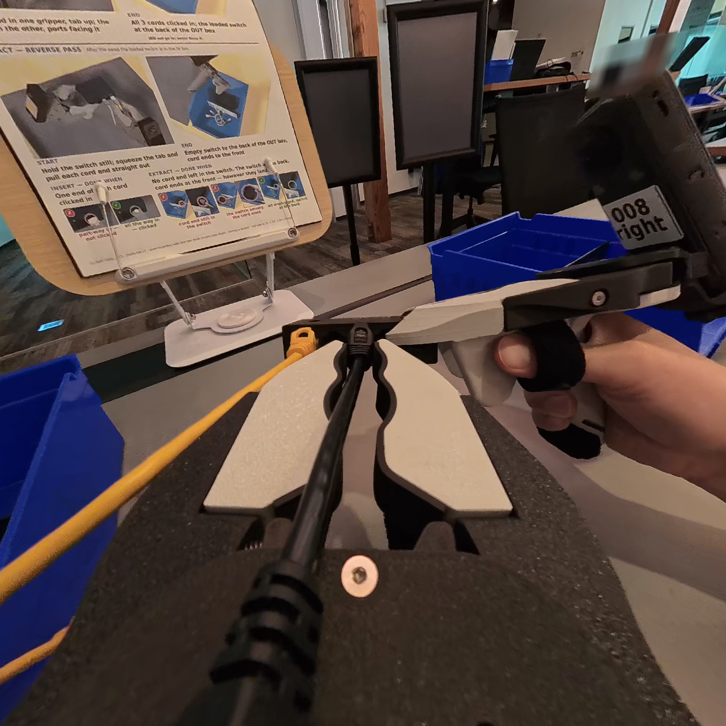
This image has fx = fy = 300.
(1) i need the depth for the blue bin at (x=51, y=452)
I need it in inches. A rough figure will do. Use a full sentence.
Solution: The blue bin at (x=51, y=452) lies at roughly 7in from the camera.
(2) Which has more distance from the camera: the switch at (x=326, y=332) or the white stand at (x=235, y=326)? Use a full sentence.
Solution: Ranking the white stand at (x=235, y=326) and the switch at (x=326, y=332) by depth, the farther comes out as the white stand.
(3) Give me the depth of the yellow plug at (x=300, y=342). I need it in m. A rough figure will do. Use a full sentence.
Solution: The estimated depth of the yellow plug at (x=300, y=342) from the camera is 0.14m.
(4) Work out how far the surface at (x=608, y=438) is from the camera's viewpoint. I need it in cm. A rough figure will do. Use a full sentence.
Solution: The distance between the lens and the surface at (x=608, y=438) is 18cm.
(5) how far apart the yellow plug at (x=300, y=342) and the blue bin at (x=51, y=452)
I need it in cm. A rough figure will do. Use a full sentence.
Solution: Measured in 3D, the distance from the yellow plug at (x=300, y=342) to the blue bin at (x=51, y=452) is 19cm.
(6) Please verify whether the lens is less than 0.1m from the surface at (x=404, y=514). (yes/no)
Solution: Yes
